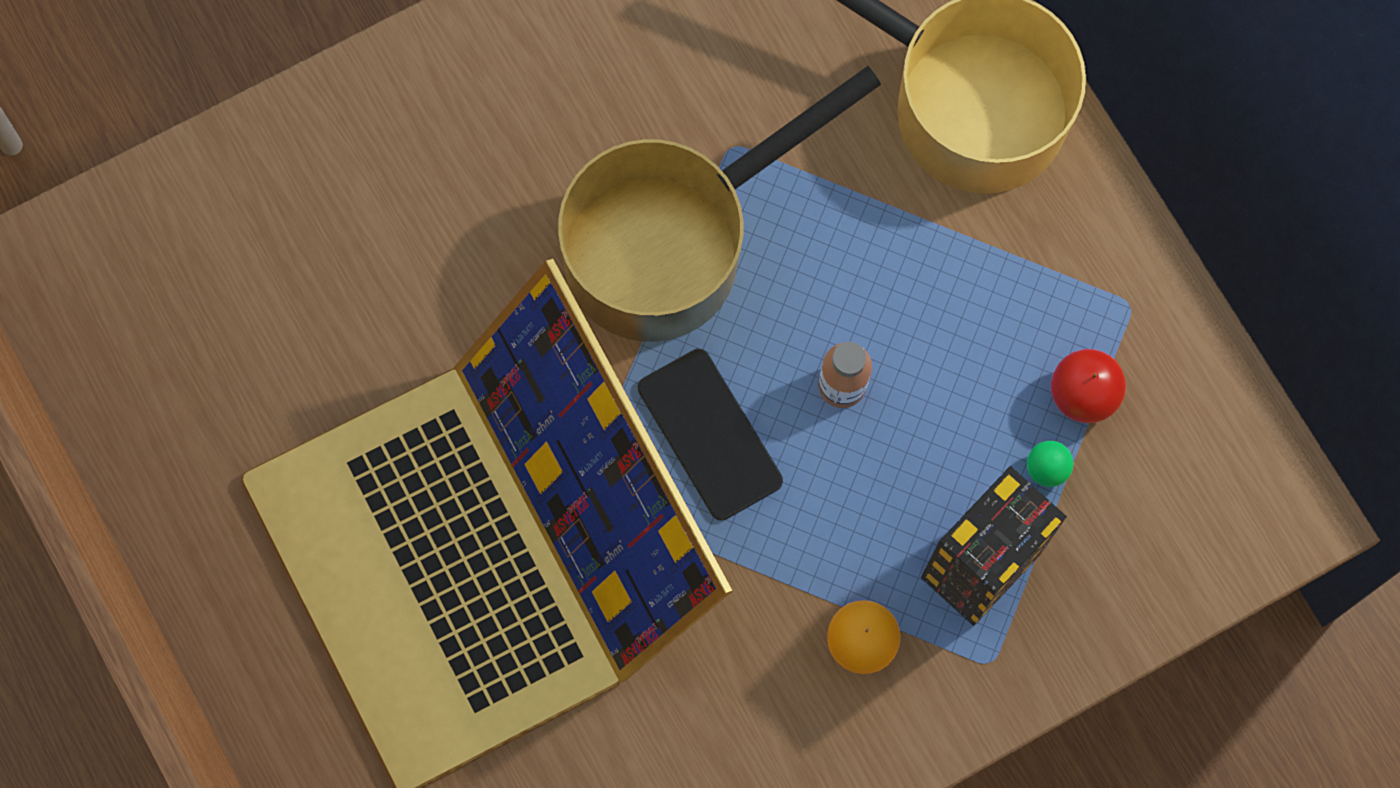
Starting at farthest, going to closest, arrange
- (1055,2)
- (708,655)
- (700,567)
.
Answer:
1. (1055,2)
2. (708,655)
3. (700,567)

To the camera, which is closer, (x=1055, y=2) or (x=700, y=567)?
(x=700, y=567)

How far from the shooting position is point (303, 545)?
99.96 inches

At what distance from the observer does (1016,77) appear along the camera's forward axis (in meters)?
2.682

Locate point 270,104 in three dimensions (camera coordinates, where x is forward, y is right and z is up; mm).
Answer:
(2662, -413, 278)

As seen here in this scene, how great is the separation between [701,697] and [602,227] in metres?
0.458

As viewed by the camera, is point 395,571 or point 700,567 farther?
point 395,571

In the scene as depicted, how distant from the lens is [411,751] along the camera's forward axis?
2492mm

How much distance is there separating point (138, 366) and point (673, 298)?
50.5cm

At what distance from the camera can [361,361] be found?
8.523 feet

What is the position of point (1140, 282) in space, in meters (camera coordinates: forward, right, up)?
(2.635, 0.419, 0.106)

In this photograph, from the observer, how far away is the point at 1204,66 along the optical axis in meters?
2.938

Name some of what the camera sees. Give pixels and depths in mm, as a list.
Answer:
- box [992, 545]: 2397 mm

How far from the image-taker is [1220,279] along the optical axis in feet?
10.553

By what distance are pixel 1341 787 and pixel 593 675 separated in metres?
1.319

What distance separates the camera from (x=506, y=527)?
2546mm

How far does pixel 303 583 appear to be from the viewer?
99.60 inches

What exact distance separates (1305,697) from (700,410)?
123.2 cm
